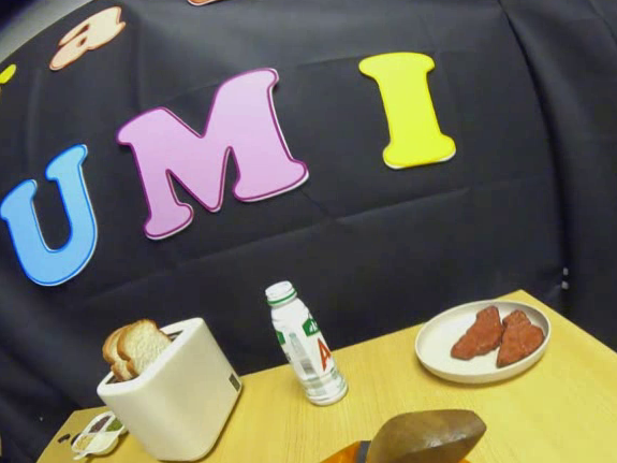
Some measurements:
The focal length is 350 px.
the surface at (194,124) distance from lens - 0.675 meters
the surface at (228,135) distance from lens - 0.682 meters
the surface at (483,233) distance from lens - 0.702 meters
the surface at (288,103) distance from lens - 0.686 meters
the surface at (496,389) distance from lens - 0.318 meters
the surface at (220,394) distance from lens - 0.479 meters
